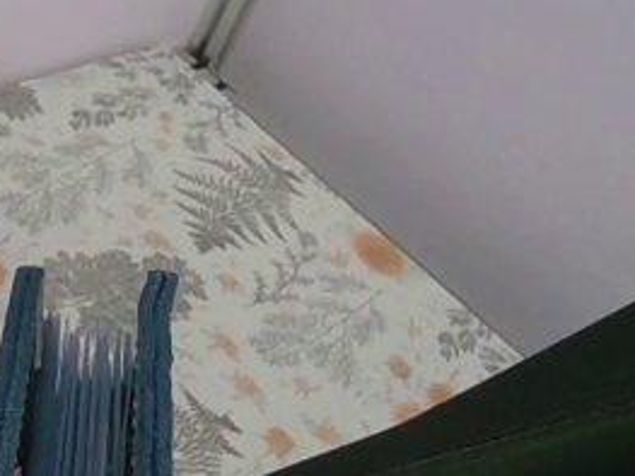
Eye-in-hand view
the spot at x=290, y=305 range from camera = 29.9 inches
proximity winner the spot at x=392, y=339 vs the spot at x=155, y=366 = The spot at x=155, y=366
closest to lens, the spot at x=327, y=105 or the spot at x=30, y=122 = The spot at x=30, y=122
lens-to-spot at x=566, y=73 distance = 33.6 inches
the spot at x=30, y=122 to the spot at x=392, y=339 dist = 12.2 inches
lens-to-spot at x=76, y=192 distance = 29.0 inches
